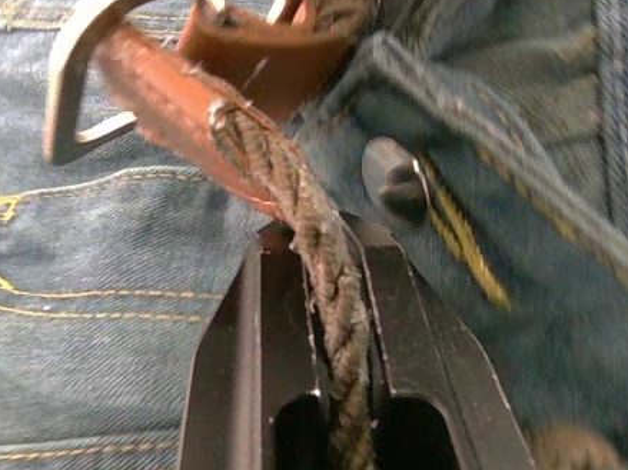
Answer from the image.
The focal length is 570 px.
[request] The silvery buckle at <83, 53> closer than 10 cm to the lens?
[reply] Yes.
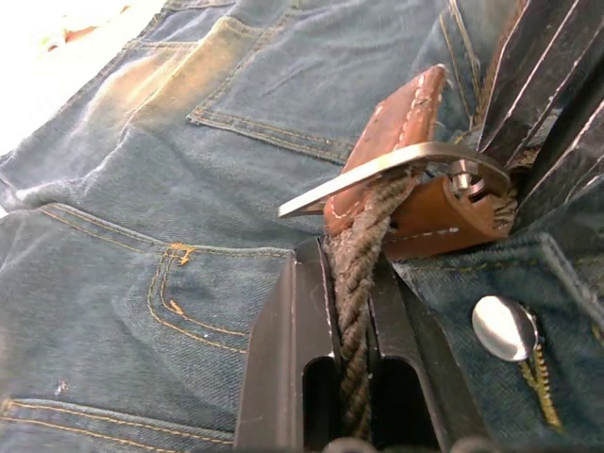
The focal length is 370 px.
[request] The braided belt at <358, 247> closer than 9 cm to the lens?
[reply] Yes.
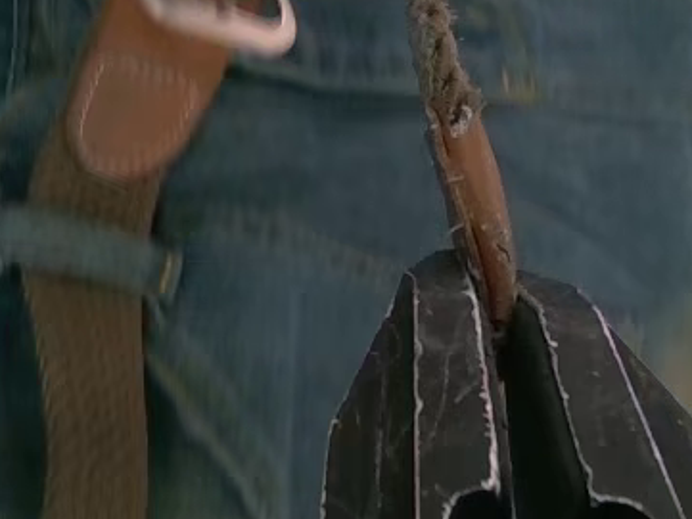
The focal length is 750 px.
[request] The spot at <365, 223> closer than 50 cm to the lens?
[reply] Yes.
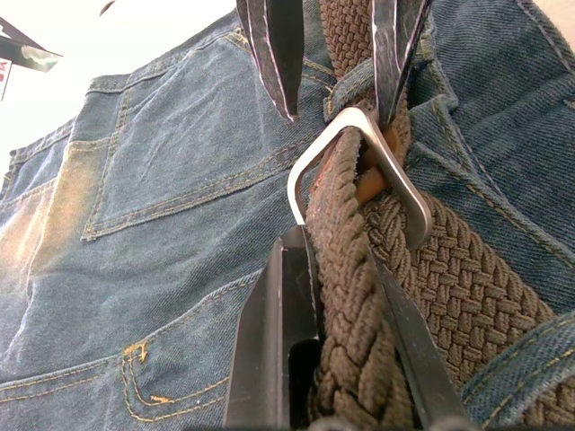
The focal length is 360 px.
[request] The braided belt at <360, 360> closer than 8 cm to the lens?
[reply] Yes.
